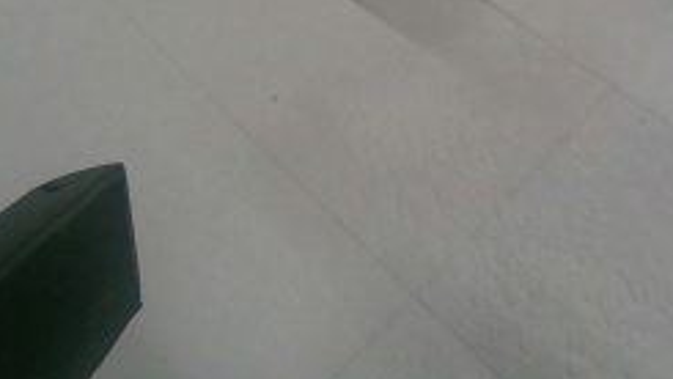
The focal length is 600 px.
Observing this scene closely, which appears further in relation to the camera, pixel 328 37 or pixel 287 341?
pixel 328 37

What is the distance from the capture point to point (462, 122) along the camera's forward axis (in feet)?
0.611

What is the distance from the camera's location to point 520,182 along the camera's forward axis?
0.576ft

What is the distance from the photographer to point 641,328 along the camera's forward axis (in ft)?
0.509

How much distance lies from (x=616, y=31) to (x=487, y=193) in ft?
0.240

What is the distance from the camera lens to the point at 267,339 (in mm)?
173

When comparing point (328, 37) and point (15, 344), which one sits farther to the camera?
point (328, 37)

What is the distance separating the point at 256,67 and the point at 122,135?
0.167 feet

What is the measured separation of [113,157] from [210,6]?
0.066 metres

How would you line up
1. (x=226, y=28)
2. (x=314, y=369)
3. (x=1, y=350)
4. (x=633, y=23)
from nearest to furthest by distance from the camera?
(x=1, y=350), (x=314, y=369), (x=633, y=23), (x=226, y=28)

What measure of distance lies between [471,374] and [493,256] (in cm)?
3.3

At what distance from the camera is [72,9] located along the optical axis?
23.2 cm

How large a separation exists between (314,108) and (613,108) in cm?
9.5

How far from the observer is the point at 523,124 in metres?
0.182

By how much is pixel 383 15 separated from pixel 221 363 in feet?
0.410

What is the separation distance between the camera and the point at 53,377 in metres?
0.073

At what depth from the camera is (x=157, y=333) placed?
0.179 meters

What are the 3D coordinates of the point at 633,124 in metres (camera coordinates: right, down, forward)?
(0.091, -0.020, 0.176)

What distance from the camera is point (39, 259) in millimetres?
71

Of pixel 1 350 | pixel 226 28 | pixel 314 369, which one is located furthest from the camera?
pixel 226 28

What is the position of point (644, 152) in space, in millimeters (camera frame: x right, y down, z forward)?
(92, -11, 172)

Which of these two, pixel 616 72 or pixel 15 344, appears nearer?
pixel 15 344

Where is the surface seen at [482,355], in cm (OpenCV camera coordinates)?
(3.9, 4.4, 16.0)
